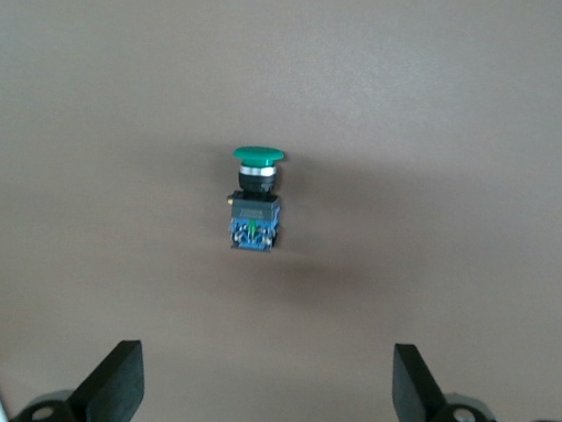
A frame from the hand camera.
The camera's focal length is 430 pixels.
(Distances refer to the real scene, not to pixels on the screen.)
Q: Distance, the spot at pixel [541, 205] to the spot at pixel [236, 6]?
A: 284 millimetres.
Q: Distance, the spot at pixel [391, 206] to the spot at pixel [3, 46]?
A: 349 millimetres.
Q: Distance, the spot at pixel [403, 333] to the spot at pixel [1, 317]?
A: 373 millimetres.
